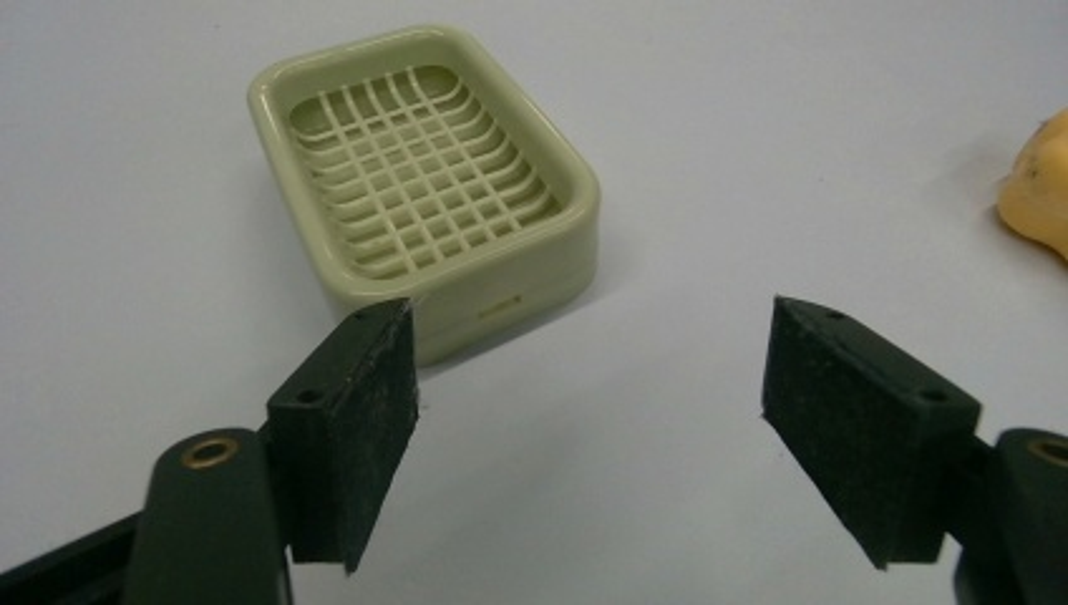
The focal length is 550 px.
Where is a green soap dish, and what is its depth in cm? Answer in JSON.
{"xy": [429, 177], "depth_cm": 18.3}
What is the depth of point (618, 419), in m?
0.152
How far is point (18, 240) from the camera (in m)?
0.187
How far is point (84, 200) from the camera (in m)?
0.199
